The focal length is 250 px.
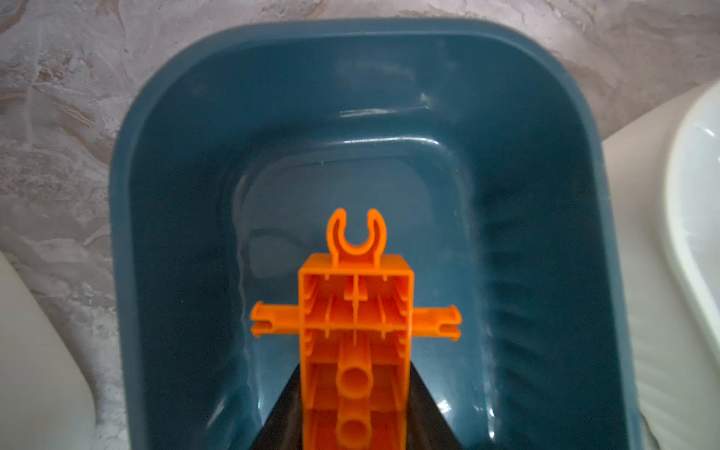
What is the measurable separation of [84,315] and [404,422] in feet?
0.531

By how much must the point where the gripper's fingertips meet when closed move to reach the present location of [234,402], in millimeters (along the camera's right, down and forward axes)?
(-55, 24, 25)

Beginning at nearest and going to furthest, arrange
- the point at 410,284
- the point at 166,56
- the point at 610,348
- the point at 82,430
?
the point at 410,284
the point at 610,348
the point at 82,430
the point at 166,56

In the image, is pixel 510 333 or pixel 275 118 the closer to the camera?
pixel 275 118

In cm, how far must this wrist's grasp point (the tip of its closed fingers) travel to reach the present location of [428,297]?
7.0

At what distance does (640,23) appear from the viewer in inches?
6.85

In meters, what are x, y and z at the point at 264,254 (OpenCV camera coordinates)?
(-0.047, 0.011, 0.135)

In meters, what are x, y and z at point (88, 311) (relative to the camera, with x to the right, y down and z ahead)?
(-0.135, 0.038, 0.129)

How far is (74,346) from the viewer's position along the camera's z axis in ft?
0.417

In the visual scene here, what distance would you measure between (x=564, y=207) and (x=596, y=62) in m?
0.141

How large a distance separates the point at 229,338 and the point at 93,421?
0.248 ft

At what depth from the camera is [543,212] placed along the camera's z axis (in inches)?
4.36

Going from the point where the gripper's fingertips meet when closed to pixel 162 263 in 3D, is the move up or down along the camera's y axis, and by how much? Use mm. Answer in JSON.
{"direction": "up", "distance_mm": 41}

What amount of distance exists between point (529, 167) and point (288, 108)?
0.360ft

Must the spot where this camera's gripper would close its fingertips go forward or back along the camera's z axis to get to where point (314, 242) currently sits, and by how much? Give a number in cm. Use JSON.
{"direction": "forward", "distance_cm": 4.5}

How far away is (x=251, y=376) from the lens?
0.129 m

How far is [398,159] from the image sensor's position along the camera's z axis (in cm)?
14.6

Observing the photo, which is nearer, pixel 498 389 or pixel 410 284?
pixel 410 284

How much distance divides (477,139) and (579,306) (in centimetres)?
8.3

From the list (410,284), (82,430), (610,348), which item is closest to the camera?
(410,284)

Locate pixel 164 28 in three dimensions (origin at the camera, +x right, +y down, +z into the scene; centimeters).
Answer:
(-10.3, -10.5, 13.8)

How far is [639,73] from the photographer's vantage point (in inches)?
6.77

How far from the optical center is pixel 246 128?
0.109m

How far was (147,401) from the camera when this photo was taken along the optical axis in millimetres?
72

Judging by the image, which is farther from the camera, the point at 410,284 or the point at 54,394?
the point at 54,394

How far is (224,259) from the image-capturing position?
12.1 centimetres

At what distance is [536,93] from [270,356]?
164mm
